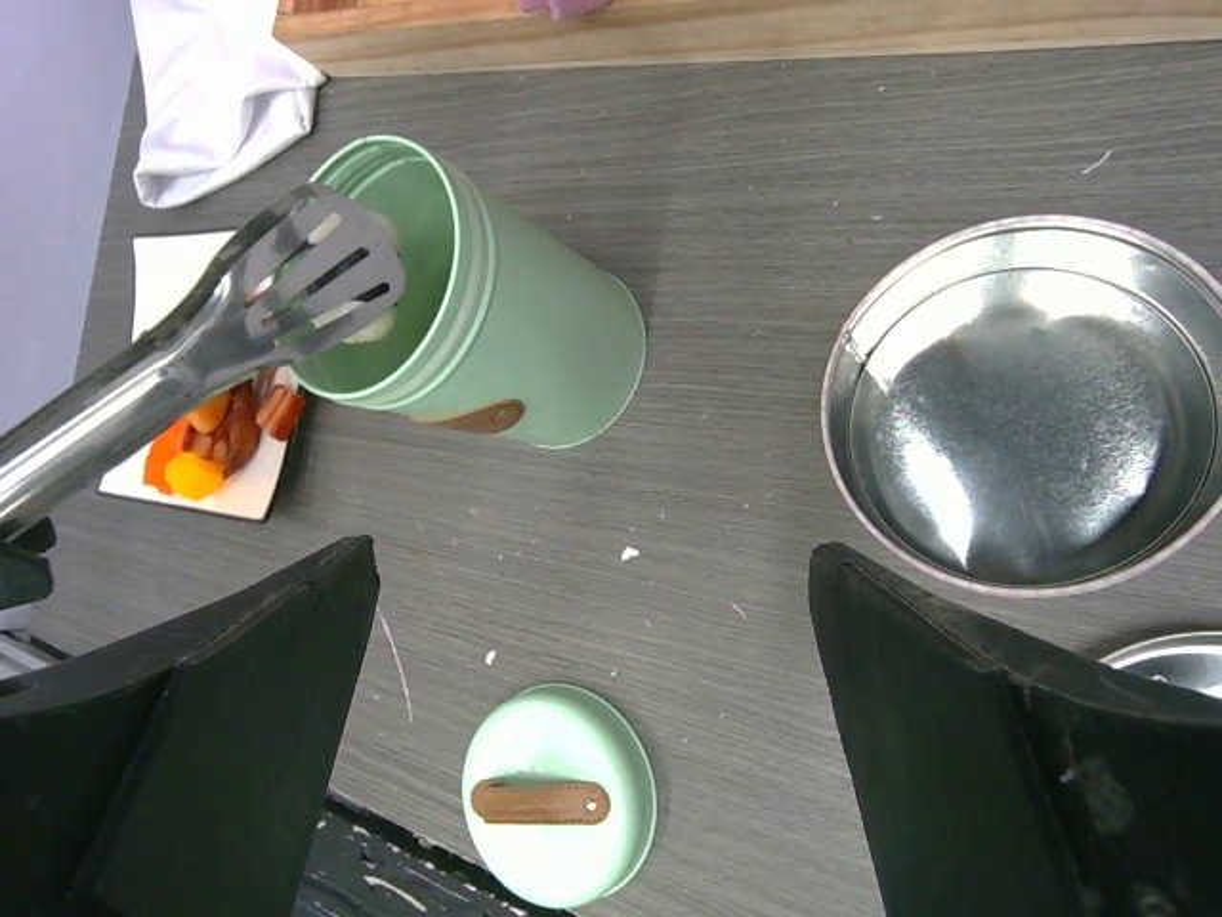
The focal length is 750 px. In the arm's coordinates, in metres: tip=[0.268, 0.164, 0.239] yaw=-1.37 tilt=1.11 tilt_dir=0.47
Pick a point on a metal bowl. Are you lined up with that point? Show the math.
Metal bowl: pixel (1024, 428)
Going straight down, the gripper lands at: (830, 578)
Gap right in the image ≈ 0.085 m
Gap up in the image ≈ 0.059 m
Image right, in the arm's axes = (cos(yaw), sin(yaw)) = (cos(-1.37), sin(-1.37)) = (0.199, -0.980)
Image up, in the arm's axes = (-sin(yaw), cos(yaw)) = (0.980, 0.199)
Move = gap right · image right + gap up · image up = 0.085 · (0.199, -0.980) + 0.059 · (0.980, 0.199) = (0.075, -0.072) m
Target = tip + move = (0.268, 0.164) + (0.075, -0.072) = (0.343, 0.092) m
Distance to move = √(0.075² + (-0.072)²) = 0.104 m
Lined up (within 0.02 m)? 0.104 ≥ 0.02, so no
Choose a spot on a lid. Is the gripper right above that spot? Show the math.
Lid: pixel (554, 755)
Going straight down, the gripper lands at: (830, 578)
Gap right in the image ≈ -0.136 m
Gap up in the image ≈ -0.087 m
Image right, in the arm's axes = (cos(yaw), sin(yaw)) = (cos(-1.37), sin(-1.37)) = (0.199, -0.980)
Image up, in the arm's axes = (-sin(yaw), cos(yaw)) = (0.980, 0.199)
Move = gap right · image right + gap up · image up = -0.136 · (0.199, -0.980) + (-0.087) · (0.980, 0.199) = (-0.112, 0.116) m
Target = tip + move = (0.268, 0.164) + (-0.112, 0.116) = (0.156, 0.280) m
Distance to move = √((-0.112)² + 0.116²) = 0.161 m
Lined up (within 0.02 m)? 0.161 ≥ 0.02, so no
